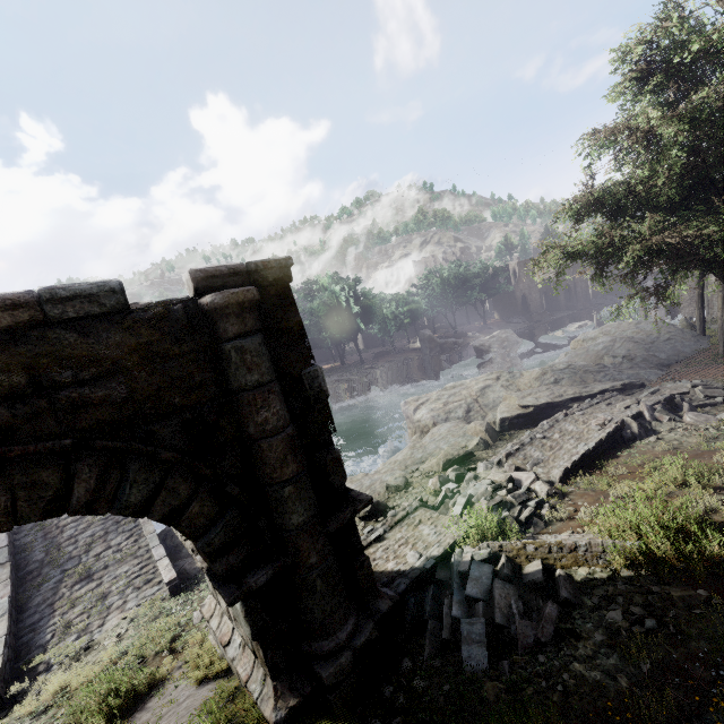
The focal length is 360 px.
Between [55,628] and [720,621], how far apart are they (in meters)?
14.6

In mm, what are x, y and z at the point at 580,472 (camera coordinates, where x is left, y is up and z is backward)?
(-5693, -2868, -9414)

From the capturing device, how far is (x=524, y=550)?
21.2ft

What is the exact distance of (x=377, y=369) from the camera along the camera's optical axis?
45469mm

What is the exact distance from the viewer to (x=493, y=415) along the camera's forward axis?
57.5 ft

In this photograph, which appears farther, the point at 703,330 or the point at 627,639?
the point at 703,330

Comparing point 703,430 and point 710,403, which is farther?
point 710,403

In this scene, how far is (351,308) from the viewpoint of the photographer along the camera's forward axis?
144ft

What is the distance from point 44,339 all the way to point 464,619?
6377 mm

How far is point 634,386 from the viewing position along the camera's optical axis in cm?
1547

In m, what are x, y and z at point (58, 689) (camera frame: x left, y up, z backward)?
(6.08, -6.56, -7.25)

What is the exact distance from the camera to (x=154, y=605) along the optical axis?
10047 millimetres

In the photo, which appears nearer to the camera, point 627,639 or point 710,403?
point 627,639

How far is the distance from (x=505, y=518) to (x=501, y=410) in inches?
321

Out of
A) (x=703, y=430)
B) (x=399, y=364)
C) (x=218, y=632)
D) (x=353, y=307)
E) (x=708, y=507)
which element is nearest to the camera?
(x=218, y=632)

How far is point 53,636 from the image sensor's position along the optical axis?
9.80 meters

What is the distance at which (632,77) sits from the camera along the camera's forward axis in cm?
1195

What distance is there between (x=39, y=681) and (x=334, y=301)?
133 feet

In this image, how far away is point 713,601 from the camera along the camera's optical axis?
15.2ft

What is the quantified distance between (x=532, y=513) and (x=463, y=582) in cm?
262

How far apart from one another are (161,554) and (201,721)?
8005mm

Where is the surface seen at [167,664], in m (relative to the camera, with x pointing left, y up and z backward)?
(3.54, -5.52, -6.60)

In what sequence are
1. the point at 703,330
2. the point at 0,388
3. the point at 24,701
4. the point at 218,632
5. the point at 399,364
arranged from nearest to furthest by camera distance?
the point at 0,388 < the point at 218,632 < the point at 24,701 < the point at 703,330 < the point at 399,364
